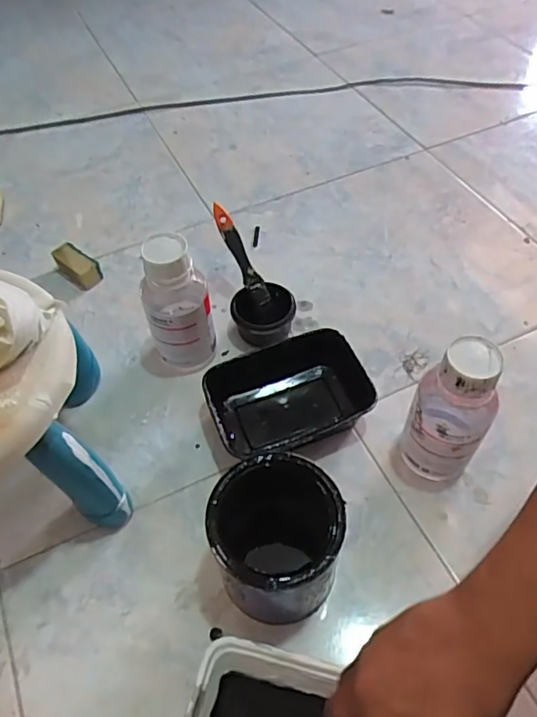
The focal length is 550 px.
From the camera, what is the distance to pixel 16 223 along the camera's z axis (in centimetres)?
84.3

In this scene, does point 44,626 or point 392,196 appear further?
point 392,196

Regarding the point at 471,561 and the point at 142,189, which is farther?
the point at 142,189

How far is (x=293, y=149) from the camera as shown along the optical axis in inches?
36.92

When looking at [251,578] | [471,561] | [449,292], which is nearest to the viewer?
[251,578]

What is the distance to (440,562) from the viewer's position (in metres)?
0.522

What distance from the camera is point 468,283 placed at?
0.730 meters

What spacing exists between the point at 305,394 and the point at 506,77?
836 mm

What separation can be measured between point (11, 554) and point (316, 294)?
466mm

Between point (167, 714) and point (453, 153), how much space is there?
2.854 ft

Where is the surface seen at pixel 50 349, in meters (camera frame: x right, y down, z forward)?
(-0.174, -0.007, 0.436)

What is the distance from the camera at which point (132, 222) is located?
828 millimetres

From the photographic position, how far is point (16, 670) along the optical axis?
0.482m

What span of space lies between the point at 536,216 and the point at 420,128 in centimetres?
29.3

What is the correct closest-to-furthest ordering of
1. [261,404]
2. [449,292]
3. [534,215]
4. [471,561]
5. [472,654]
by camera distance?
[472,654], [471,561], [261,404], [449,292], [534,215]

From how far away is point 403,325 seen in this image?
0.699 meters

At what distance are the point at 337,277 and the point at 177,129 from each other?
1.499 feet

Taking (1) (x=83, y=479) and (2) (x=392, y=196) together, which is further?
(2) (x=392, y=196)

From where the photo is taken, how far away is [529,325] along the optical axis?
69.1 centimetres

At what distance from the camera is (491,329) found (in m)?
0.689

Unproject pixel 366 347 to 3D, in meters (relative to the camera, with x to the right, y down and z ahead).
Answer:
(0.121, -0.013, 0.677)

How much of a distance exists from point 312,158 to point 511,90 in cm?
44.2

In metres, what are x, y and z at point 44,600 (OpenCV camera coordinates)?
(-0.212, 0.228, 0.516)
